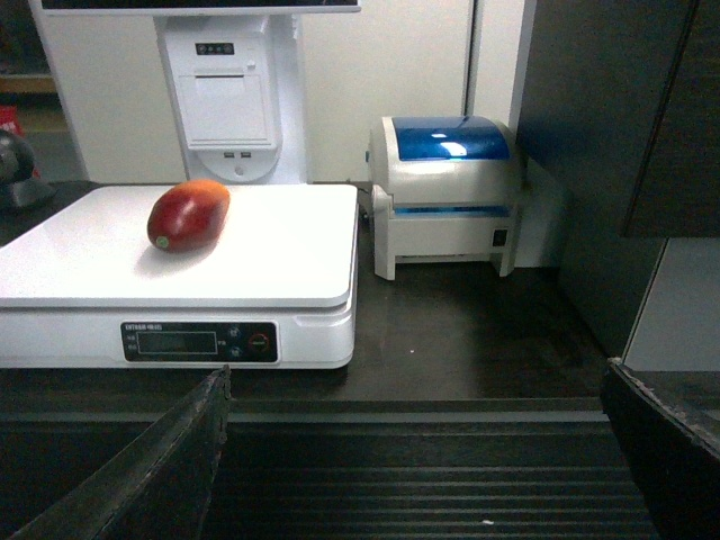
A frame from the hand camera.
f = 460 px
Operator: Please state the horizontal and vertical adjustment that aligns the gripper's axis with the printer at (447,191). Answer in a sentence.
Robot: The sideways and vertical offset from the gripper's axis to the printer at (447,191) is 7.2 cm to the right and 9.9 cm down.
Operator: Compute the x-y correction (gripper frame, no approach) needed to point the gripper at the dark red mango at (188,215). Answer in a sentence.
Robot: Go 17.6 cm to the left and 8.4 cm down.
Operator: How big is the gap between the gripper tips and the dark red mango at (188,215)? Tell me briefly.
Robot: Roughly 36.0 cm.
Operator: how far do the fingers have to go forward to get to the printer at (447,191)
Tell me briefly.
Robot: 41.2 cm forward.
